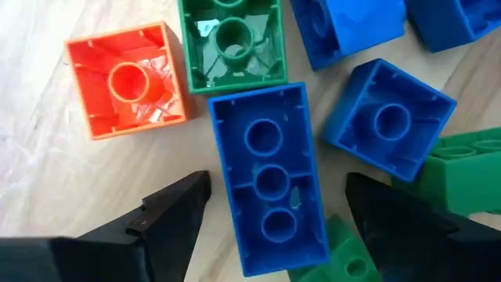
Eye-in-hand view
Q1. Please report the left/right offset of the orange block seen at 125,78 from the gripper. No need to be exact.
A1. left by 5 cm

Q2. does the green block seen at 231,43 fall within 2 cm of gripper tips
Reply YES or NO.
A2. NO

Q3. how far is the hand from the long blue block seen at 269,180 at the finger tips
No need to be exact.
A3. approximately 3 cm

